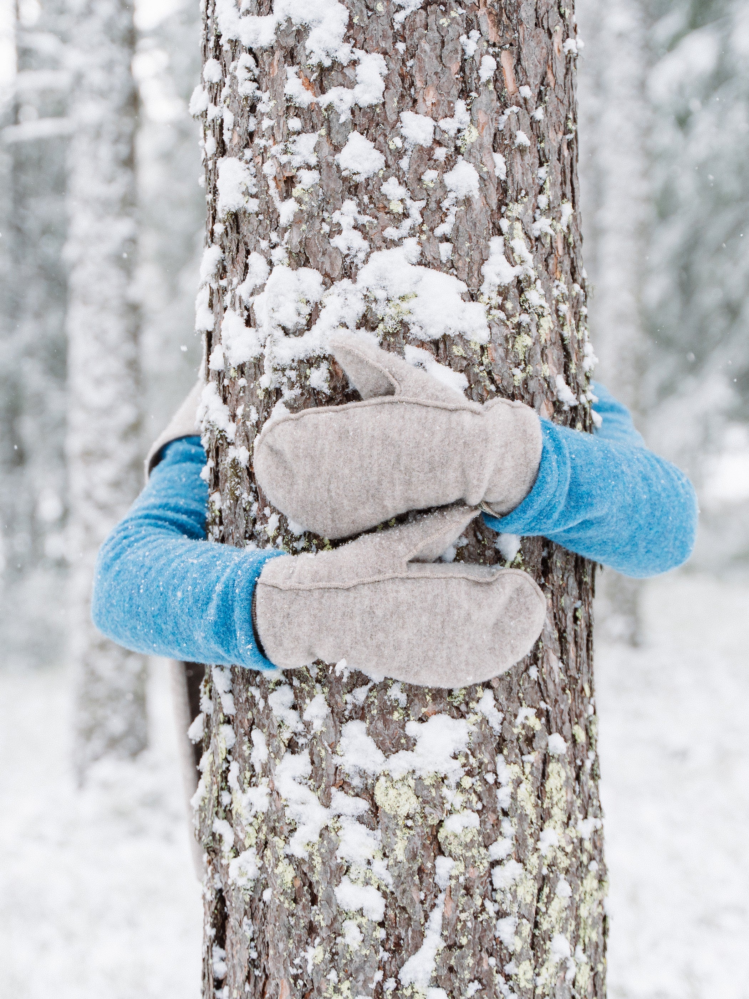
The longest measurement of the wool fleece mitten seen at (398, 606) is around 9 inches.
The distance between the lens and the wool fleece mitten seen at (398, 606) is 27 inches.
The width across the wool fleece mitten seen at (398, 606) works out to 5 inches.
